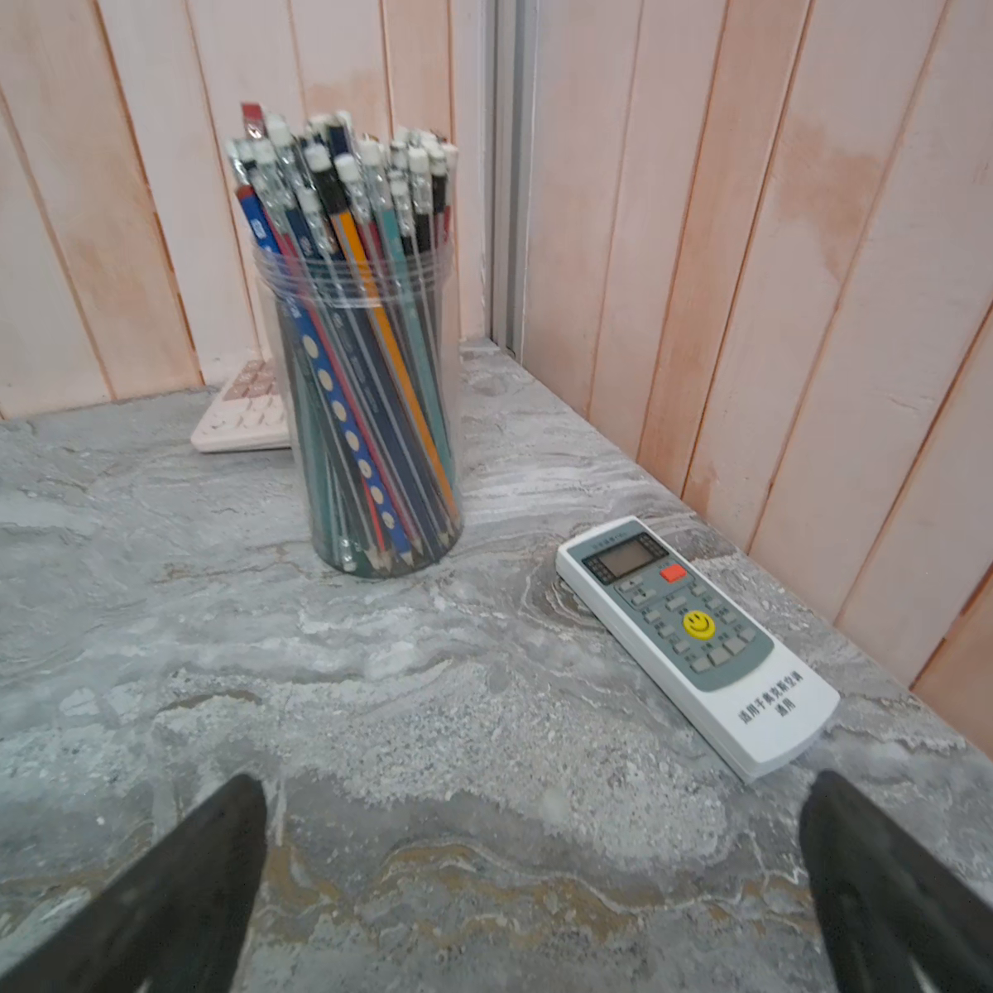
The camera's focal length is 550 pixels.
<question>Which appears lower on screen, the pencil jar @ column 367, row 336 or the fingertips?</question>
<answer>The fingertips</answer>
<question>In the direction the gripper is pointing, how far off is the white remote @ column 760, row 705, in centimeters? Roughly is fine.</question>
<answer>About 10cm</answer>
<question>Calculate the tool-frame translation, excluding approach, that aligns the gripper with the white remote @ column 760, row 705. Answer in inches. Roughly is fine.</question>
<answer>Right: 4in, down: 3in</answer>
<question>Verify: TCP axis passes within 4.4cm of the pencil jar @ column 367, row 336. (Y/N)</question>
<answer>N</answer>
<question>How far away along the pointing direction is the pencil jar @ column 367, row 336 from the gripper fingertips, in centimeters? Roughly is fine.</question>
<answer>About 17cm</answer>
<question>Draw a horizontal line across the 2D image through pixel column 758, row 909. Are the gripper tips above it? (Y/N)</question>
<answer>Y</answer>
